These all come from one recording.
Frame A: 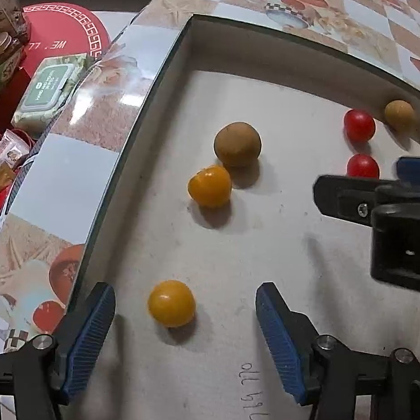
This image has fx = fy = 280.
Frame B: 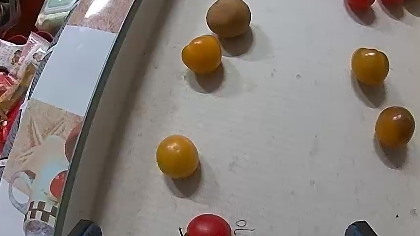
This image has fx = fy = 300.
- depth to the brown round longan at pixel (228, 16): 158 millimeters
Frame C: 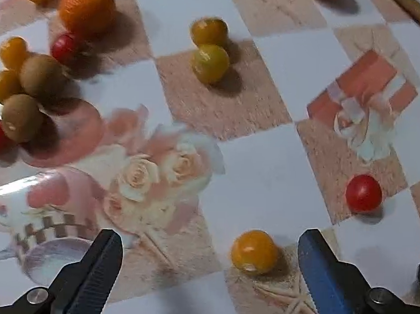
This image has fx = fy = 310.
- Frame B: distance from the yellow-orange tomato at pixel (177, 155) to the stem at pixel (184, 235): 39 millimeters
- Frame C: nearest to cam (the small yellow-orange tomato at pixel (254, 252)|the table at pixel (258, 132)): The small yellow-orange tomato
